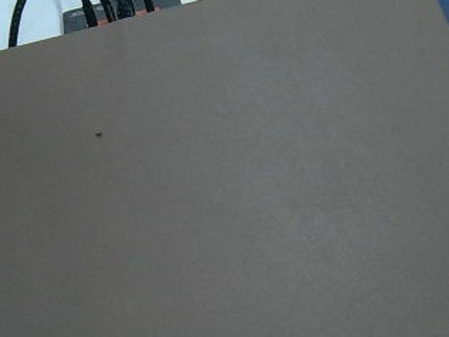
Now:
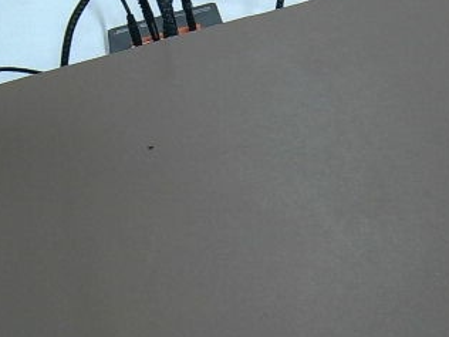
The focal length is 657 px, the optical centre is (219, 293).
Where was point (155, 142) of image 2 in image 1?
[103, 129]
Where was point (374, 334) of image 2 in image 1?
[327, 333]
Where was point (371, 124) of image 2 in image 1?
[329, 113]
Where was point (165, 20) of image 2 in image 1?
[120, 2]
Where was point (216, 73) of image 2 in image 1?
[169, 57]
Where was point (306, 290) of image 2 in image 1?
[257, 286]
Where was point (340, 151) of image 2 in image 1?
[296, 141]
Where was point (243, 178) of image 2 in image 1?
[195, 168]
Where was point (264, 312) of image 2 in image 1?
[214, 309]
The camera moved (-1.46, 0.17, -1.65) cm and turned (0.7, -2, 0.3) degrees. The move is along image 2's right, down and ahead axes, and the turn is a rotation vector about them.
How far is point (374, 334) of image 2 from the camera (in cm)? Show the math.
In image 1: (327, 333)
Lens distortion: small
With the camera's turn undone = (327, 333) rotated by (-0.7, 2, -0.3) degrees = (351, 341)
Shift in x = 351 − 374 = -23 px
Pixels from centre = 351 − 219 = 132 px
Depth = (focal length × move right − pixels from centre × move ahead) ÷ shift = (657 × (-1.46) − 132 × (-1.65)) ÷ (-23) = (-959.22 − (-217.8)) ÷ (-23) = -741.42 ÷ (-23) = 32.2 cm
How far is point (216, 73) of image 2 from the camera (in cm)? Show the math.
In image 1: (169, 57)
Lens distortion: small
With the camera's turn undone = (169, 57) rotated by (-0.7, 2, -0.3) degrees = (191, 67)
Shift in x = 191 − 216 = -25 px
Pixels from centre = 191 − 219 = -28 px
Depth = (focal length × move right − pixels from centre × move ahead) ÷ shift = (657 × (-1.46) − (-28) × (-1.65)) ÷ (-25) = (-959.22 − 46.2) ÷ (-25) = -1005.42 ÷ (-25) = 40.2 cm
